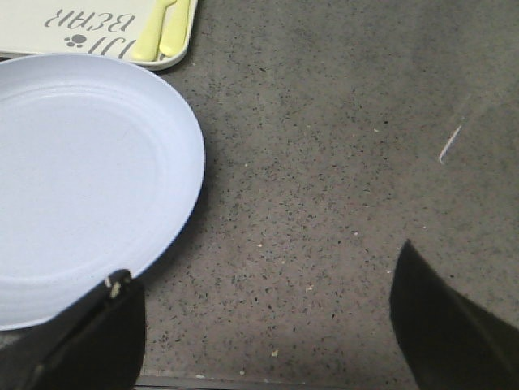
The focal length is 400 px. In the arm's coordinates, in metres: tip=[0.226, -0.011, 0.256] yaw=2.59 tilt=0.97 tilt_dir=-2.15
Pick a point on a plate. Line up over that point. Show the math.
Plate: at (103, 154)
Where the gripper would land: (255, 383)
Gap right in the picture ≈ -0.122 m
Gap up in the picture ≈ 0.164 m
Picture right, in the arm's axes = (cos(yaw), sin(yaw)) = (cos(2.59), sin(2.59)) = (-0.852, 0.524)
Picture up, in the arm's axes = (-sin(yaw), cos(yaw)) = (-0.524, -0.852)
Move = gap right × picture right + gap up × picture up = -0.122 × (-0.852, 0.524) + 0.164 × (-0.524, -0.852) = (0.018, -0.204) m
New position = tip + move = (0.226, -0.011) + (0.018, -0.204) = (0.244, -0.215) m
Distance to move = √(0.018² + (-0.204)²) = 0.205 m
Lined up already (within 0.02 m)? 0.205 ≥ 0.02, so no
